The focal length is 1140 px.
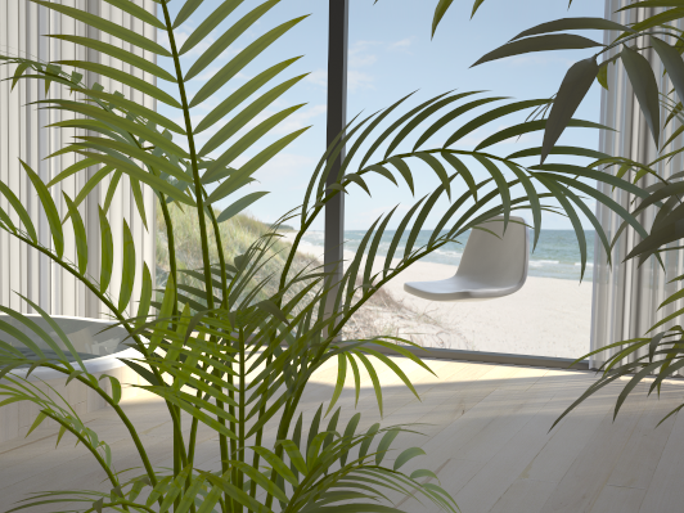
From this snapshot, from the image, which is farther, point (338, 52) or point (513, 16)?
point (513, 16)

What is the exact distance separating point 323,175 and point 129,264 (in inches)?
9.5

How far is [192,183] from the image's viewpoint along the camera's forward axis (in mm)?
1272

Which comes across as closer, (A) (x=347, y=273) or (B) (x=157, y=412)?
(A) (x=347, y=273)

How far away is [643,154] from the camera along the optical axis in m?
4.64

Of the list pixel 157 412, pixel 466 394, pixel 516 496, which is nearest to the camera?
pixel 516 496

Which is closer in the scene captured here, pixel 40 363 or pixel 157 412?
pixel 40 363

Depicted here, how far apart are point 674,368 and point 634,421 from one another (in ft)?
9.72

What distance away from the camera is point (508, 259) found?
465cm

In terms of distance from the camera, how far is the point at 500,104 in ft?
49.8

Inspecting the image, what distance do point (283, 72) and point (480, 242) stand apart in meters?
10.7

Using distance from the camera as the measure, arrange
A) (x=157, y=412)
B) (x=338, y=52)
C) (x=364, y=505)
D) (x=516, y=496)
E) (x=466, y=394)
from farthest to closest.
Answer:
(x=338, y=52) → (x=466, y=394) → (x=157, y=412) → (x=516, y=496) → (x=364, y=505)

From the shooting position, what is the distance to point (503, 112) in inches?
48.9

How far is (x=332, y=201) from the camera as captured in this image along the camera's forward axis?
5.28 m

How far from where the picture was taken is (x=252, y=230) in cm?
1523

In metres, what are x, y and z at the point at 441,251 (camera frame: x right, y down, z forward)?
(1.36, -0.07, 15.42)

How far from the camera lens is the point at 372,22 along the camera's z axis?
15.2m

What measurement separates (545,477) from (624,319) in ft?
5.48

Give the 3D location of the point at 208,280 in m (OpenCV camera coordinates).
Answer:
(-0.15, 0.03, 1.29)

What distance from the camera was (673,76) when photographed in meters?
0.92

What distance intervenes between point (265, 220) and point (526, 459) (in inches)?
473

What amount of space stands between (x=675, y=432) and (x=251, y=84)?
9.59 feet

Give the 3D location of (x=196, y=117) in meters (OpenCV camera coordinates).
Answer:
(-1.90, -1.81, 14.90)
